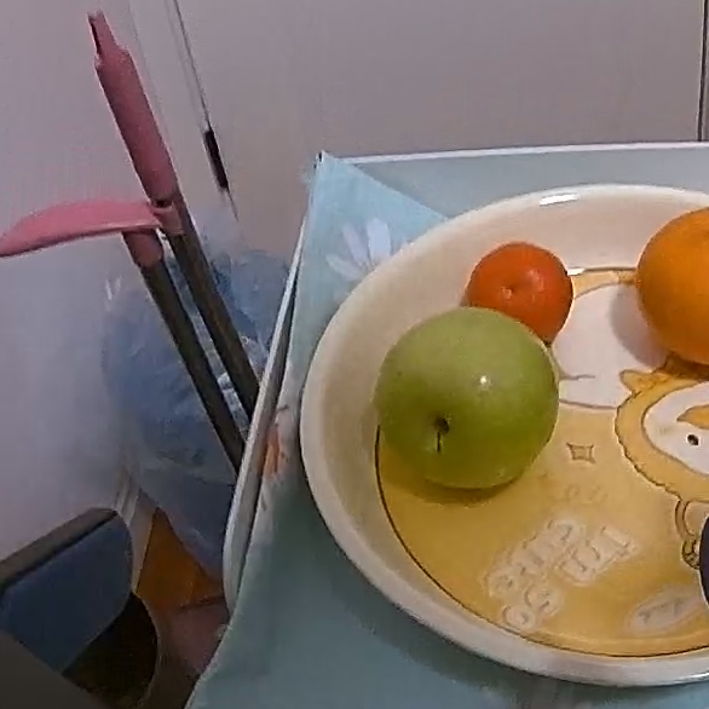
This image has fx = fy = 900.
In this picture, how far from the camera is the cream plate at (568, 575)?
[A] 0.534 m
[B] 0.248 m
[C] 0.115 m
B

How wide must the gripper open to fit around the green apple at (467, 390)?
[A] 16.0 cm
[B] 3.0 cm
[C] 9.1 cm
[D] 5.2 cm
D

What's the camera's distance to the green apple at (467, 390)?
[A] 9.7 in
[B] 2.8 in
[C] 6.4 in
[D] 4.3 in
A

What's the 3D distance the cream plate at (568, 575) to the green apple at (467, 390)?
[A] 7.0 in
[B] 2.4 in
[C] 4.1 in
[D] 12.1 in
B

